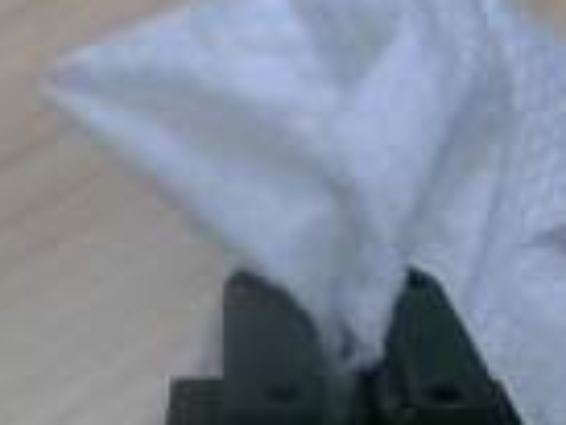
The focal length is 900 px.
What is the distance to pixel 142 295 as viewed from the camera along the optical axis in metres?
0.200

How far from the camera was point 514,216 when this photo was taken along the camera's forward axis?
0.100 metres

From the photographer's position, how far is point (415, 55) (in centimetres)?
9.2

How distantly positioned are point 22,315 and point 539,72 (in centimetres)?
12.9

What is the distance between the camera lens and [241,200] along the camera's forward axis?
0.307ft

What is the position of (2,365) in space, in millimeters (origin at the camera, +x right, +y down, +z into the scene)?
(-59, 32, 185)

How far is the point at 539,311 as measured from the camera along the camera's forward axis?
9.9 centimetres

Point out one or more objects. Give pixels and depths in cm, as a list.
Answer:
- white embossed wet wipe (398, 109): 9.0 cm

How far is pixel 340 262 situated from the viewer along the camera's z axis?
0.090m

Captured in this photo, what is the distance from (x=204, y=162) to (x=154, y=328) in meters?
0.107

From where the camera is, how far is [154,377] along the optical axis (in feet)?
0.626

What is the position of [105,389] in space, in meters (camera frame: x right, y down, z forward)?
(-0.038, 0.038, 0.187)

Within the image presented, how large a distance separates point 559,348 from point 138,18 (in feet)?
0.557

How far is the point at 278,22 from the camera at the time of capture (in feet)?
0.312
